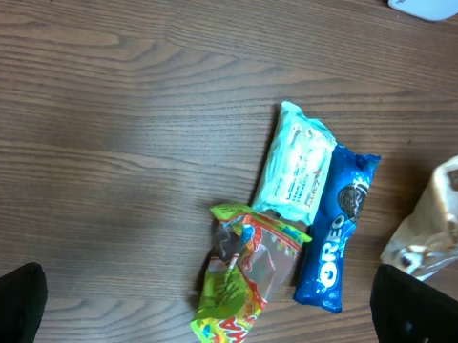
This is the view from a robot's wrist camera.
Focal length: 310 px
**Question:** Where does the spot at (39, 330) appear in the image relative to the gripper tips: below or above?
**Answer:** below

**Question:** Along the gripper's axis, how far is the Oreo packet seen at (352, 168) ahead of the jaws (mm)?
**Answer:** 240

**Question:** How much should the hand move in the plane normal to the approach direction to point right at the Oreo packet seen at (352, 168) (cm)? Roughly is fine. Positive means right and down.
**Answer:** +16, +7

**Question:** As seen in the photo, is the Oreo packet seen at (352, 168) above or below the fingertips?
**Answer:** above

